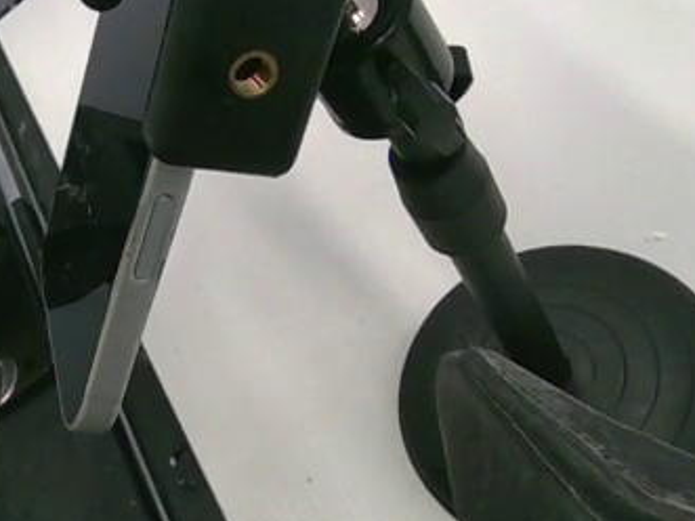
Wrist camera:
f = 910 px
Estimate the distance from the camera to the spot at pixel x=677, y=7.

0.399m

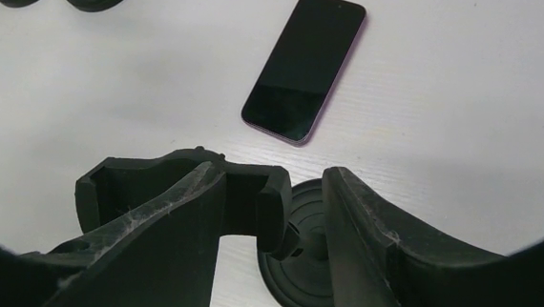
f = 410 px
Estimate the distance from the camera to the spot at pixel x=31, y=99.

0.471m

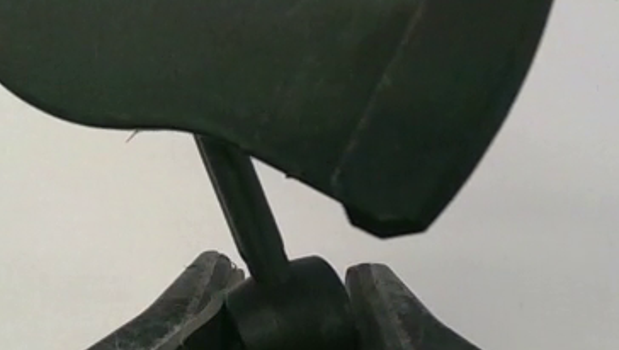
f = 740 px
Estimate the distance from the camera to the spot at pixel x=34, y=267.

0.307m

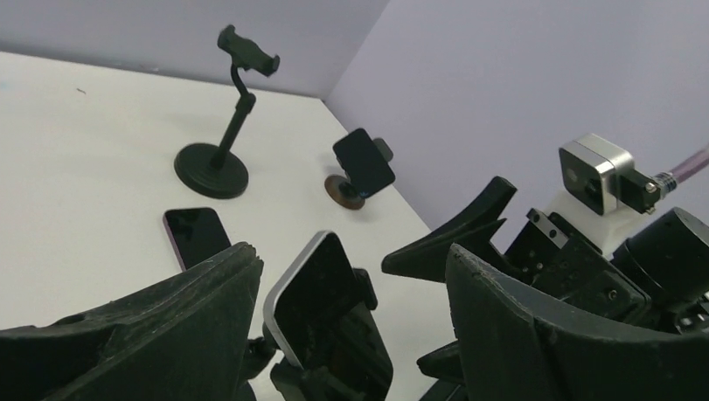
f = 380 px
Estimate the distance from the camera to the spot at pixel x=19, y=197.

0.409m

